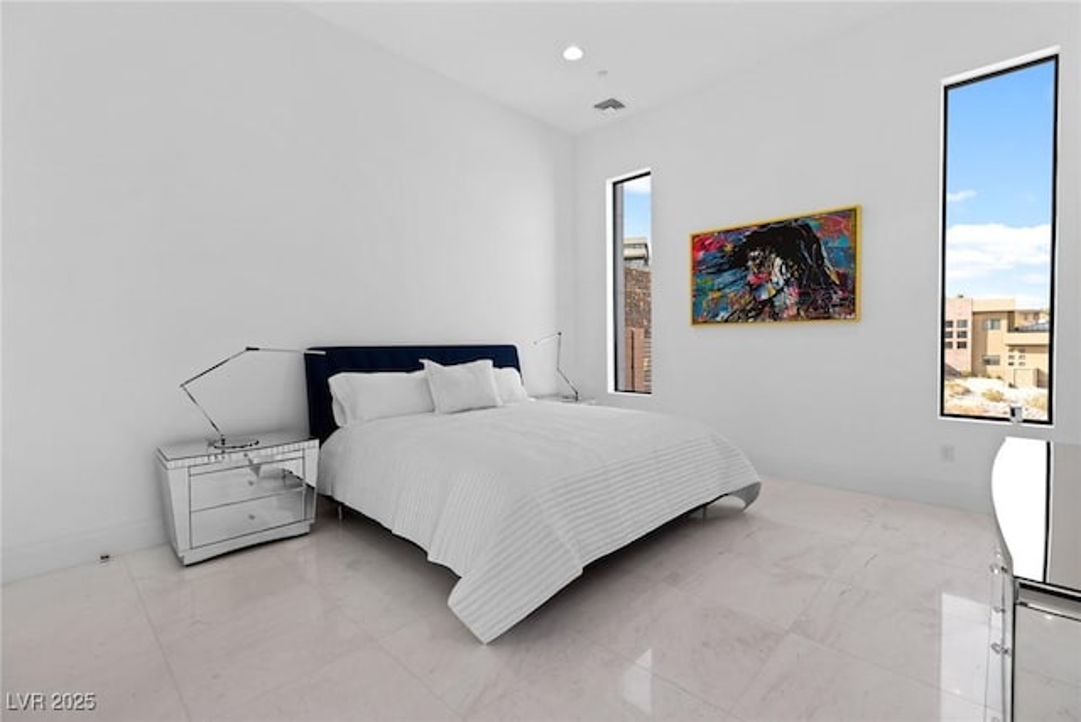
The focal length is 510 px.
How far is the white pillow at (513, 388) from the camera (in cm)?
410.9
